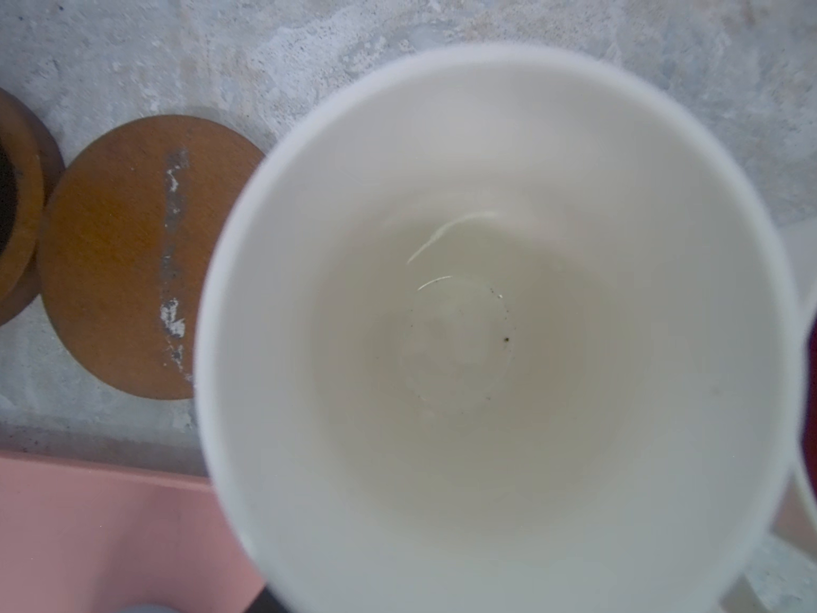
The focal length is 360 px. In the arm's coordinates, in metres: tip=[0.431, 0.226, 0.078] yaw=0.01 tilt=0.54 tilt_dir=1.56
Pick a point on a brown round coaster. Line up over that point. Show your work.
Brown round coaster: pixel (148, 191)
Spot straight below the gripper: (442, 455)
Offset right in the picture ≈ -0.125 m
Offset up in the picture ≈ 0.104 m
Picture right, in the arm's axes = (cos(yaw), sin(yaw)) = (cos(0.01), sin(0.01)) = (1.000, 0.010)
Picture up, in the arm's axes = (-sin(yaw), cos(yaw)) = (-0.010, 1.000)
Move = offset right × picture right + offset up × picture up = -0.125 × (1.000, 0.010) + 0.104 × (-0.010, 1.000) = (-0.126, 0.103) m
New position = tip + move = (0.431, 0.226) + (-0.126, 0.103) = (0.305, 0.329) m
Length of the move = √((-0.126)² + 0.103²) = 0.163 m
Lined up before moving (within 0.02 m)? 0.163 ≥ 0.02, so no
